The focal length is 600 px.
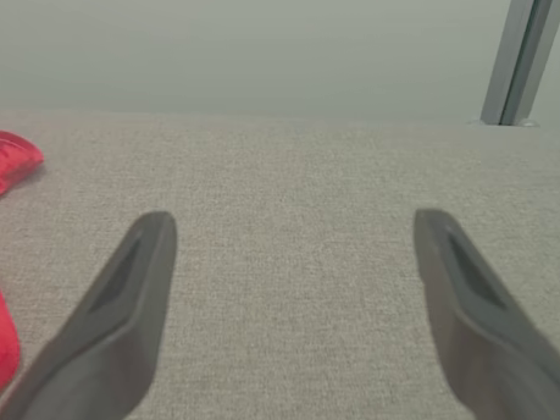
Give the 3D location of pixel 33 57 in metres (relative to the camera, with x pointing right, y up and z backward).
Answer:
(-0.275, 0.170, -0.676)

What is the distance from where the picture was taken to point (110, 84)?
70.0cm

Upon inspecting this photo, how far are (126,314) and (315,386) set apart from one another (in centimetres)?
16.1

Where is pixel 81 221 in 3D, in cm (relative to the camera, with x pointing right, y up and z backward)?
(-9.8, -0.5, -30.8)

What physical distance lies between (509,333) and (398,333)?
181 mm

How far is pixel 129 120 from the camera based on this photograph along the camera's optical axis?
421 millimetres

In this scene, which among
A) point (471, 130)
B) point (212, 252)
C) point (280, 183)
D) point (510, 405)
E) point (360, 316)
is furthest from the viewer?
point (471, 130)

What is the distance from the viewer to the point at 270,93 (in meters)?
0.721

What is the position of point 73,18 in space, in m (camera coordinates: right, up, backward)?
(-0.225, 0.208, -0.653)

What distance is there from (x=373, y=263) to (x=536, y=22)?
0.547 m

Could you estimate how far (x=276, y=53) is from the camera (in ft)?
2.270

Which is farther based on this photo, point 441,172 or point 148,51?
point 148,51

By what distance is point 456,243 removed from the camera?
0.307ft

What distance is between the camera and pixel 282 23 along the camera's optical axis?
673mm

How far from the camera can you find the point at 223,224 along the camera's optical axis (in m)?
0.311

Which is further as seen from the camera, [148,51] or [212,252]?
[148,51]

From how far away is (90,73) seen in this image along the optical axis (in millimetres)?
691

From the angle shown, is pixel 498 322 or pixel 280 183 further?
pixel 280 183

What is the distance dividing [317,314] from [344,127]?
0.656 feet

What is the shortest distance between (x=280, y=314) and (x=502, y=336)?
18.7 cm

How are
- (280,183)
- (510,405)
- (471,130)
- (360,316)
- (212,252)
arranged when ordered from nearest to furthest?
(510,405)
(360,316)
(212,252)
(280,183)
(471,130)

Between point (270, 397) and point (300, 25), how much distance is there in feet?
1.726

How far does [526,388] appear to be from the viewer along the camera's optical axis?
0.233 ft
